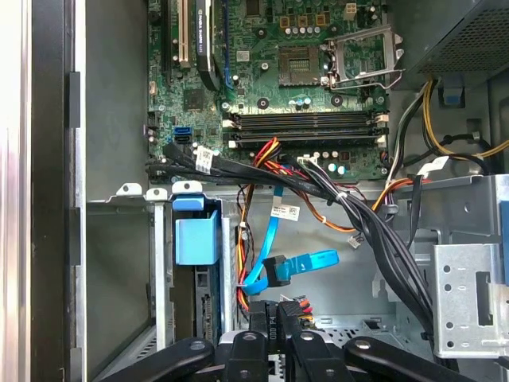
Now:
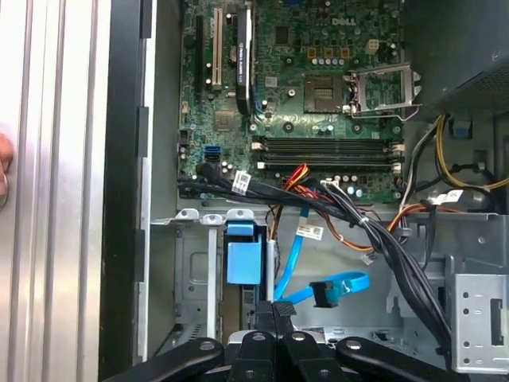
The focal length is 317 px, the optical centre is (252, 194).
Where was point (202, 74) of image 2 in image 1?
[169, 52]
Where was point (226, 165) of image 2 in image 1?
[196, 146]
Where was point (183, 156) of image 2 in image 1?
[151, 139]
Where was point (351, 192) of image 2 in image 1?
[332, 169]
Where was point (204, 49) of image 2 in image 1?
[171, 25]
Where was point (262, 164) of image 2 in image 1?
[234, 142]
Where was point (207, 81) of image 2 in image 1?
[174, 58]
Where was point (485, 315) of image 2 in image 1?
[470, 291]
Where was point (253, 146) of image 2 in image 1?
[224, 124]
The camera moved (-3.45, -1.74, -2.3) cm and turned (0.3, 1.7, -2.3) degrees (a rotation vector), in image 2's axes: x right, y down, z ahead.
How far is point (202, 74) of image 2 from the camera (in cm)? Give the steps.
Same point in image 1: (169, 52)
Lens distortion: small
With the camera's turn undone = (169, 52) rotated by (-0.3, -1.7, 2.3) degrees = (165, 49)
Parallax in x = 165 - 202 = -37 px
Pixels from centre = 165 - 252 = -87 px
Depth = (focal length * move right - pixels from centre * move ahead) / parallax = (317 * (-3.45) - (-87) * (-2.3)) / (-37) = (-1093.65 - 200.1) / (-37) = -1293.75 / (-37) = 35.0 cm
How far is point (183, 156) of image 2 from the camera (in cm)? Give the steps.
Same point in image 1: (151, 139)
Lens distortion: small
With the camera's turn undone = (151, 139) rotated by (-0.3, -1.7, 2.3) degrees = (143, 136)
Parallax in x = 143 - 183 = -40 px
Pixels from centre = 143 - 252 = -109 px
Depth = (focal length * move right - pixels from centre * move ahead) / parallax = (317 * (-3.45) - (-109) * (-2.3)) / (-40) = (-1093.65 - 250.7) / (-40) = -1344.35 / (-40) = 33.6 cm
